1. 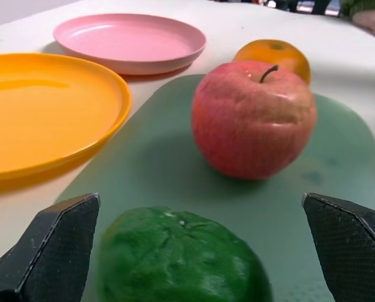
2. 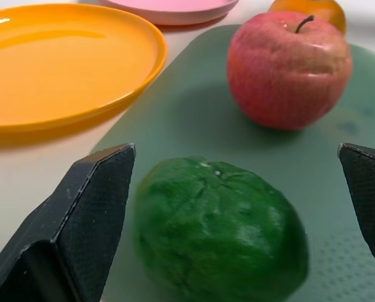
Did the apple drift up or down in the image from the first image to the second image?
up
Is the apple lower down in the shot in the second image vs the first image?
no
